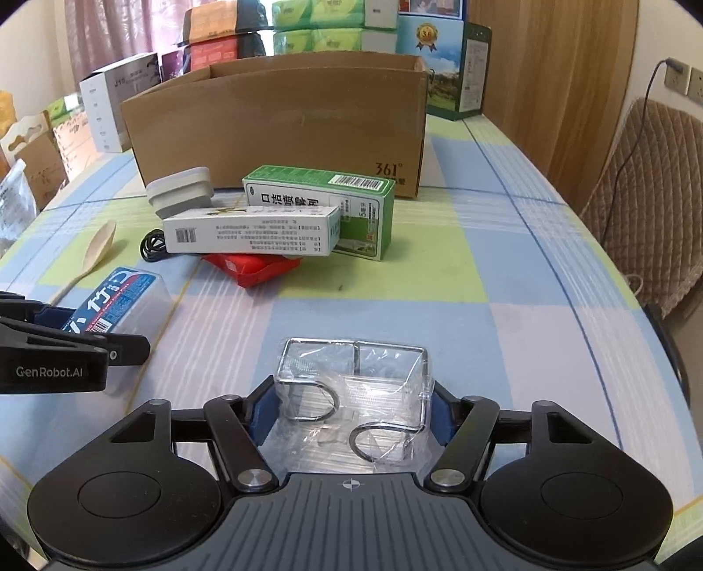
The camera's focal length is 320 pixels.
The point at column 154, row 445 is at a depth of 6.1 cm.
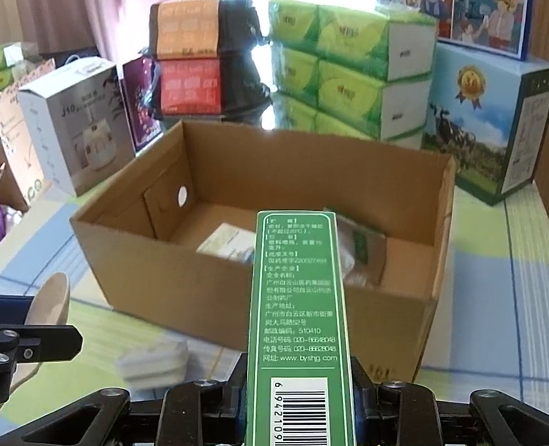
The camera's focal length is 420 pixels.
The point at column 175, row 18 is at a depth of 57.4 cm.
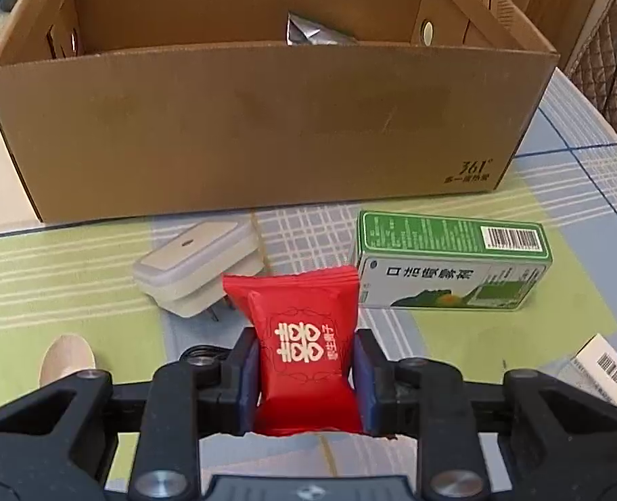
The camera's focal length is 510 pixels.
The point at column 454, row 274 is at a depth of 27.5 cm.
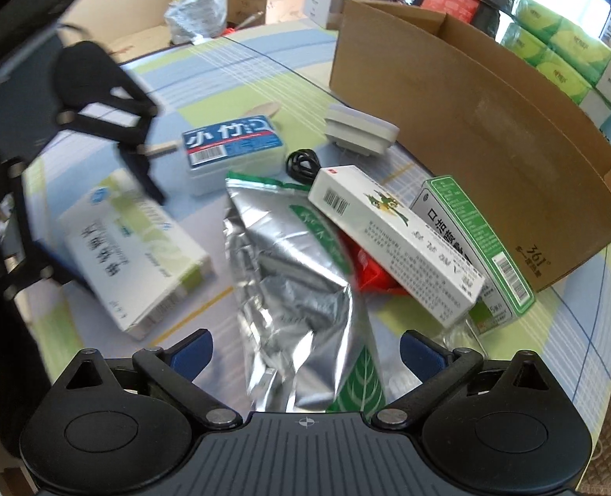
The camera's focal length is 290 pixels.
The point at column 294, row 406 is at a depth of 11.9 cm.
